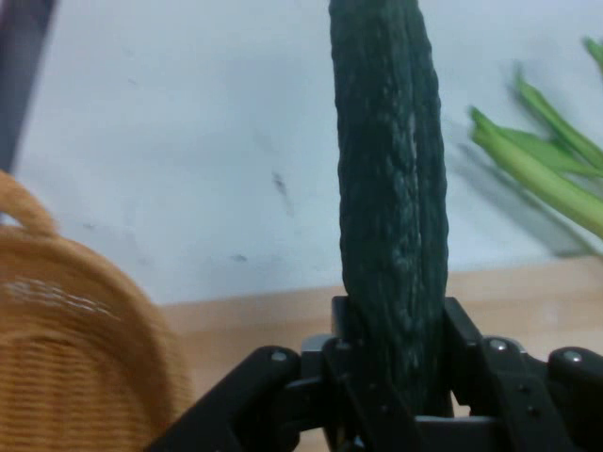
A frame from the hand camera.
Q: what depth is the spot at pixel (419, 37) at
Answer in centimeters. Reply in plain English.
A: I'd estimate 16.2 centimeters.
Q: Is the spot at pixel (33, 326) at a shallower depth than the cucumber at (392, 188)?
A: No.
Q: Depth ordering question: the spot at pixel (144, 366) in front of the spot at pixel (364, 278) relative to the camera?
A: No.
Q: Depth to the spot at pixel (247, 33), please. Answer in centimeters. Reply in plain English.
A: Estimated at 48.0 centimeters.
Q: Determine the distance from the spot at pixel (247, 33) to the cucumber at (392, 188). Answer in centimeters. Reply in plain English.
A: About 36.7 centimeters, straight-line.
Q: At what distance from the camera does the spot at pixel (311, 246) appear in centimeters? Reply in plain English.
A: 39.7 centimeters or so.
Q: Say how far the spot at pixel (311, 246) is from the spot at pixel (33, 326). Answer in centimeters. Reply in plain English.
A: Roughly 18.7 centimeters in a straight line.
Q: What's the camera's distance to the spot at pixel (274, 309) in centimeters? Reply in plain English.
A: Close to 36.3 centimeters.
